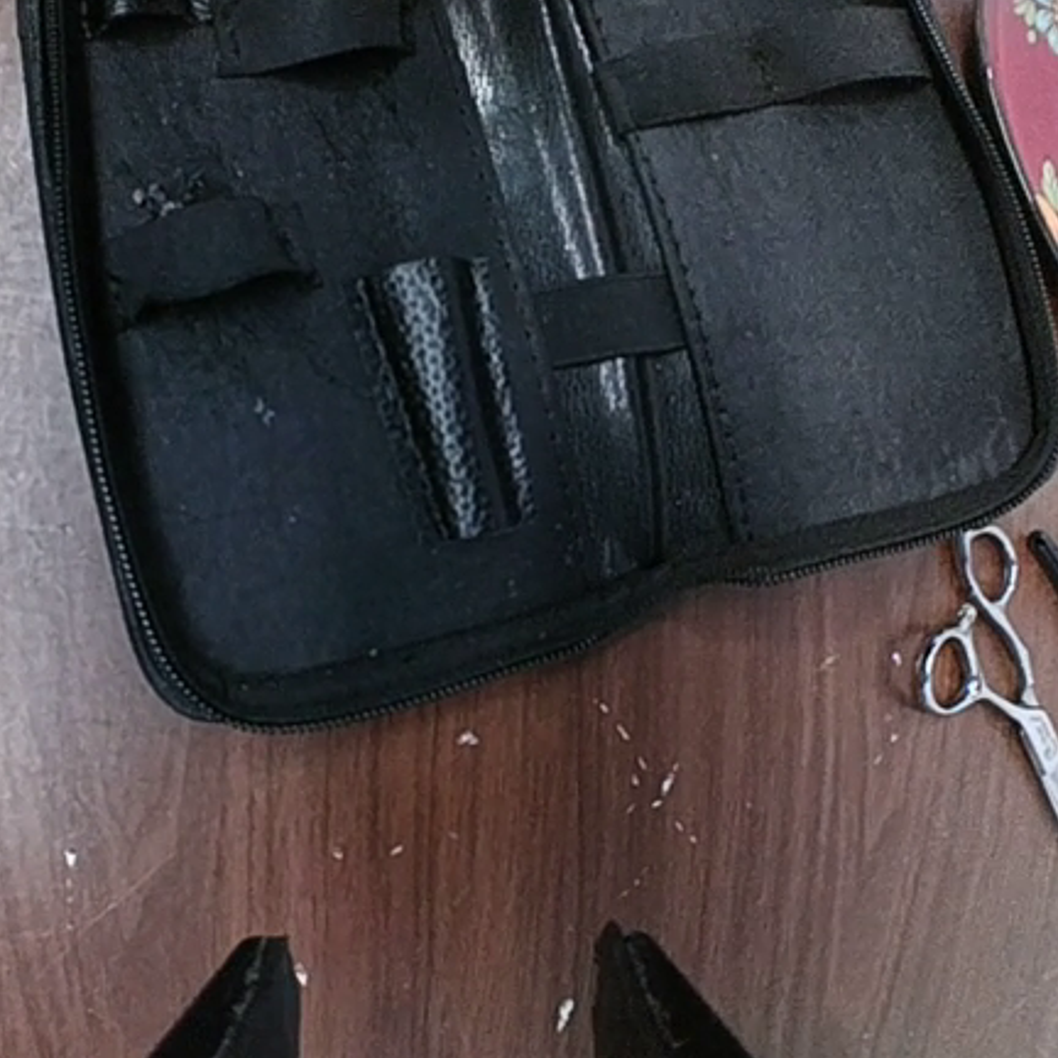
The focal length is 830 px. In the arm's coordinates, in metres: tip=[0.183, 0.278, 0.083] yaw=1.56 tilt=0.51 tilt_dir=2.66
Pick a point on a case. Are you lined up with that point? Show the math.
Case: at (522, 292)
Where the gripper would land: (357, 812)
Gap right in the picture ≈ 0.035 m
Gap up in the picture ≈ 0.105 m
Picture right, in the arm's axes = (cos(yaw), sin(yaw)) = (cos(1.56), sin(1.56)) = (0.011, 1.000)
Picture up, in the arm's axes = (-sin(yaw), cos(yaw)) = (-1.000, 0.011)
Move = gap right × picture right + gap up × picture up = 0.035 × (0.011, 1.000) + 0.105 × (-1.000, 0.011) = (-0.105, 0.036) m
Goal = tip + move = (0.183, 0.278) + (-0.105, 0.036) = (0.078, 0.314) m
Length of the move = √((-0.105)² + 0.036²) = 0.111 m
Lined up (within 0.02 m)? 0.111 ≥ 0.02, so no
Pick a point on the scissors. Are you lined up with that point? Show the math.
Scissors: at (1039, 738)
Where the gripper would land: (357, 812)
Gap right in the picture ≈ 0.208 m
Gap up in the picture ≈ -0.009 m (measured parallel to the ground, though from here the point appears above the landing spot)
Picture right, in the arm's axes = (cos(yaw), sin(yaw)) = (cos(1.56), sin(1.56)) = (0.011, 1.000)
Picture up, in the arm's axes = (-sin(yaw), cos(yaw)) = (-1.000, 0.011)
Move = gap right × picture right + gap up × picture up = 0.208 × (0.011, 1.000) + (-0.009) × (-1.000, 0.011) = (0.011, 0.208) m
Goal = tip + move = (0.183, 0.278) + (0.011, 0.208) = (0.194, 0.486) m
Length of the move = √(0.011² + 0.208²) = 0.208 m
Lined up (within 0.02 m)? 0.208 ≥ 0.02, so no
